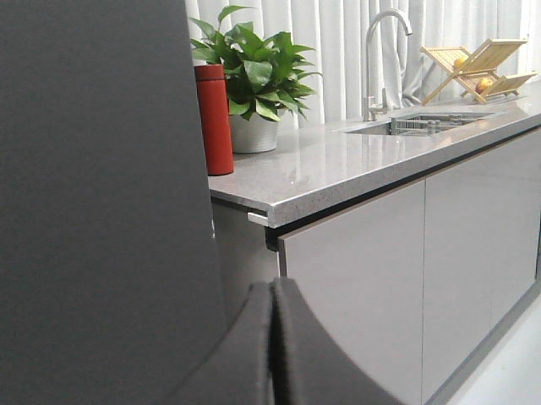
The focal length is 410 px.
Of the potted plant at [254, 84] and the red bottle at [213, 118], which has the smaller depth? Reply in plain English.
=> In the comparison between the potted plant at [254, 84] and the red bottle at [213, 118], the closer to the camera is the red bottle.
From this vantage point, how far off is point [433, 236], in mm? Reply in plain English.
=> Seen from the camera, point [433, 236] lies at a depth of 1113 mm.
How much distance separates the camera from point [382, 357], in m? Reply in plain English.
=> From the lens, point [382, 357] is about 1.03 m away.
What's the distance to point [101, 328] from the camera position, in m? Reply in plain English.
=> Looking through the camera, point [101, 328] is about 0.46 m away.
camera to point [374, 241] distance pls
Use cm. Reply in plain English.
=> Point [374, 241] is at a depth of 92 cm.
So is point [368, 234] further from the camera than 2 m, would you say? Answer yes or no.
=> No.
